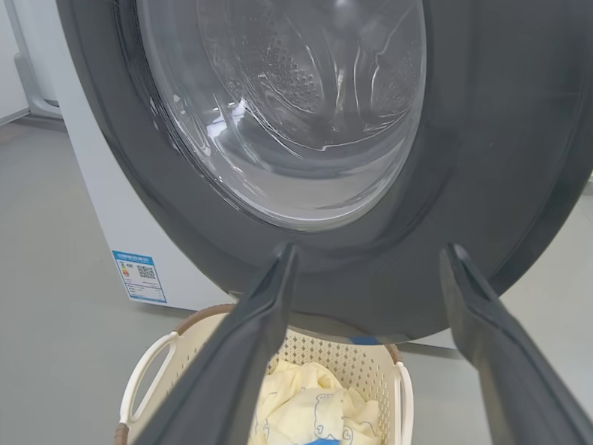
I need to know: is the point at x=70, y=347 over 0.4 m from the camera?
Yes
